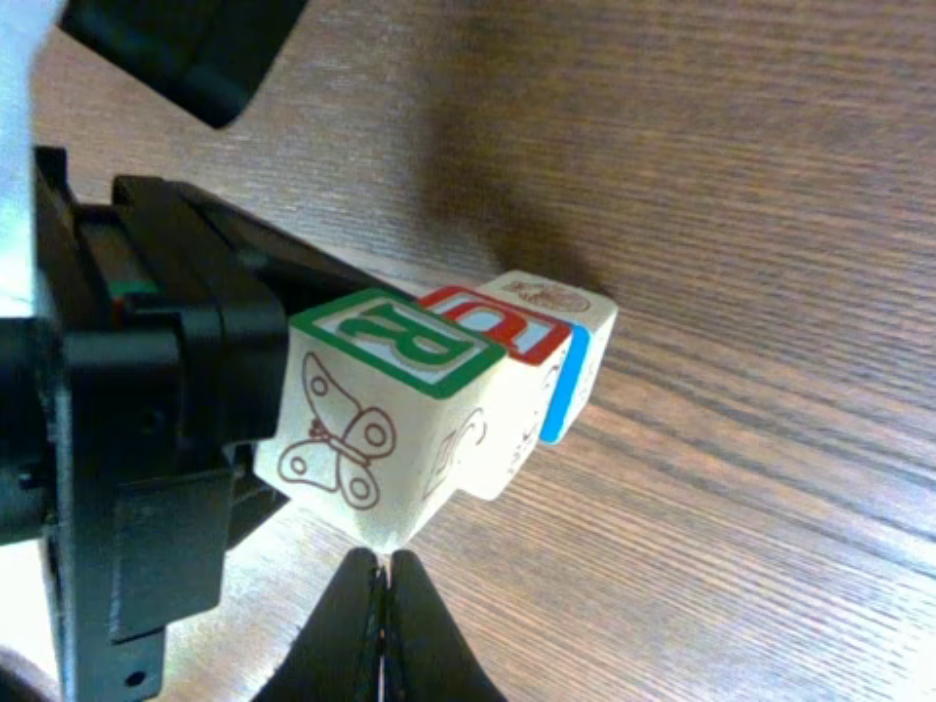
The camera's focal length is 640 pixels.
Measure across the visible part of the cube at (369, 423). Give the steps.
Physical size ≈ 4.1 cm
Endpoints: (325, 519), (423, 310)
Apparent size = √((423 − 325)² + (519 − 310)²) = 231 px
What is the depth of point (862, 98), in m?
0.126
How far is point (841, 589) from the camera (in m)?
0.152
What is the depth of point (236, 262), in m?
0.096
